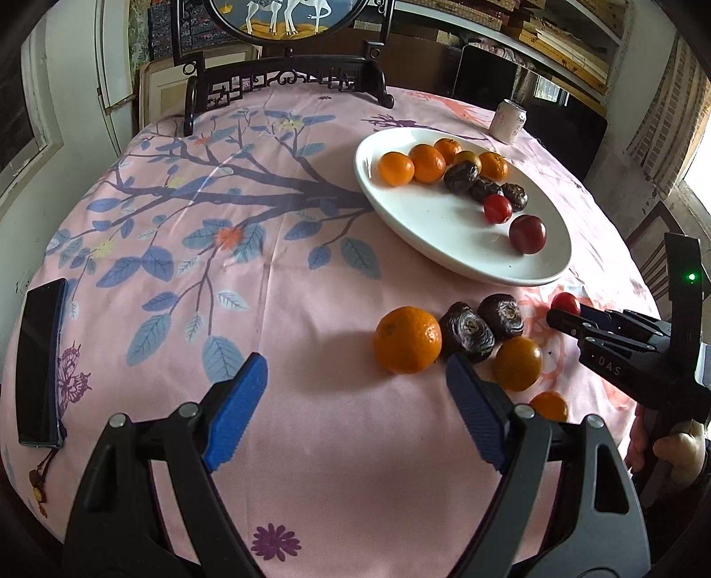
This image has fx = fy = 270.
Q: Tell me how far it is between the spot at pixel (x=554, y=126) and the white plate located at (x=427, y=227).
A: 202.8 cm
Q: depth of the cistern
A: Not visible
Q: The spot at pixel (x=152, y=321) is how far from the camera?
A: 15.4 cm
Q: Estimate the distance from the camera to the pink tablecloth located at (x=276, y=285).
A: 18.8 cm
